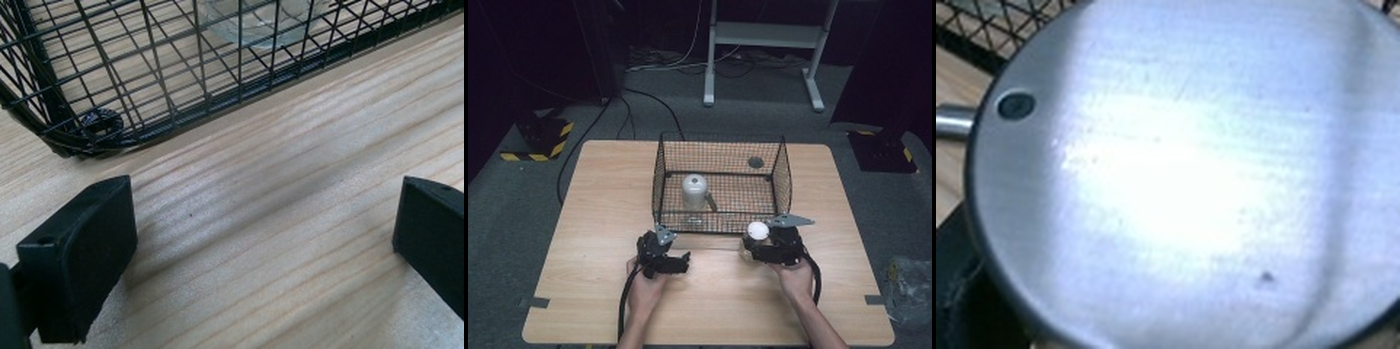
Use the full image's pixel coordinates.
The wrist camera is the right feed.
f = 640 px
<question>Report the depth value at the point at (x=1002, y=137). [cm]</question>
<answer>6.3 centimeters</answer>
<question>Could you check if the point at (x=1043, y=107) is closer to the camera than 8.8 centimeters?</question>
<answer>Yes</answer>
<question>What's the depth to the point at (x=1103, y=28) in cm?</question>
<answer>7.0 centimeters</answer>
